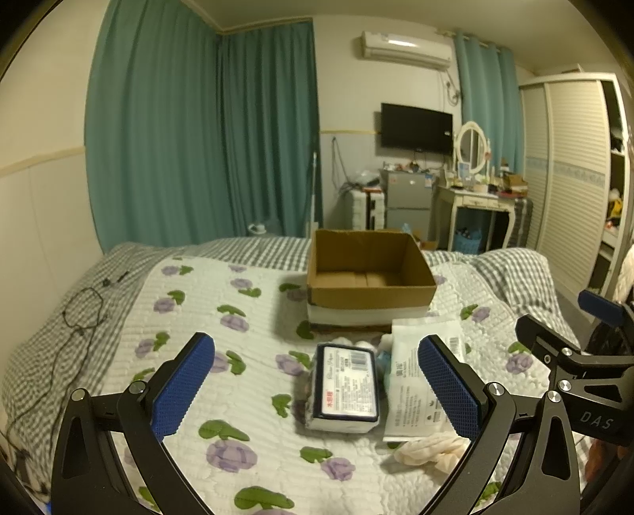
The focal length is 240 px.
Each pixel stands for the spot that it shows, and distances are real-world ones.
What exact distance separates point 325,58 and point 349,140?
89.2cm

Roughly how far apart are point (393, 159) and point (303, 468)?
230.9 centimetres

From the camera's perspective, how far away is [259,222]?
7.453 ft

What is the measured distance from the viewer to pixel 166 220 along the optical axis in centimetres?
126.3

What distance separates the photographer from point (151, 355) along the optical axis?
27.8cm

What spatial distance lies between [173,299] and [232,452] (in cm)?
30.6

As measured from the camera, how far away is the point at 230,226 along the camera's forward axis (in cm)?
229.7

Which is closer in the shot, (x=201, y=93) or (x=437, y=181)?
(x=201, y=93)

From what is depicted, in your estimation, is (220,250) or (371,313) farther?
(220,250)

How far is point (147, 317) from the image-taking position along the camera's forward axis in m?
0.349

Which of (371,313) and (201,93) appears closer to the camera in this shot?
(371,313)

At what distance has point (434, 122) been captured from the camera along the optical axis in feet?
5.845

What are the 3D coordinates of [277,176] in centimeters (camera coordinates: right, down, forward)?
(-36.5, -85.3, 220.8)

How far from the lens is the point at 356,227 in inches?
75.86

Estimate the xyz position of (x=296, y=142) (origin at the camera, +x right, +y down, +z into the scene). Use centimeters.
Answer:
(-18.4, -115.9, 207.9)

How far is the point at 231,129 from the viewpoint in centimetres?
196.2

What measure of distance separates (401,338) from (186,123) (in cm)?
185.5

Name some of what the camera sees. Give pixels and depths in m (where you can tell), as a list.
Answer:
- open cardboard box (368,277): 0.554 m
- dark-framed tissue pack (346,386): 0.272 m
- thin black cable (79,312)
